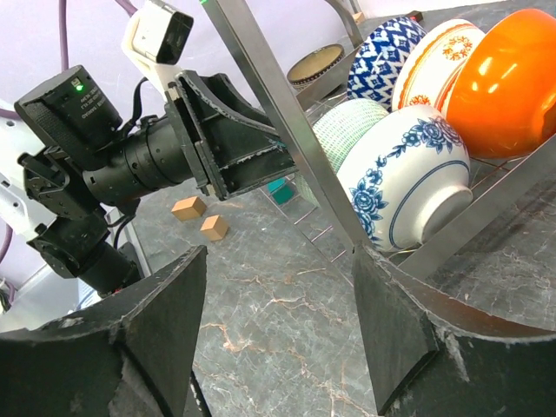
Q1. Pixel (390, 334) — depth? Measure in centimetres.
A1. 9.6

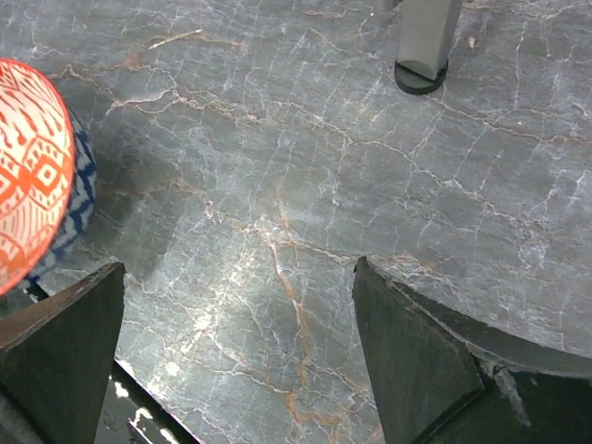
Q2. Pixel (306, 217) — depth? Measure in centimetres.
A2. 21.5

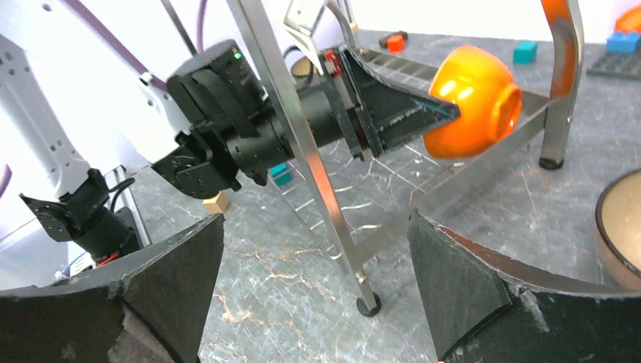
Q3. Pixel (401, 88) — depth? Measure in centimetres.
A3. 28.0

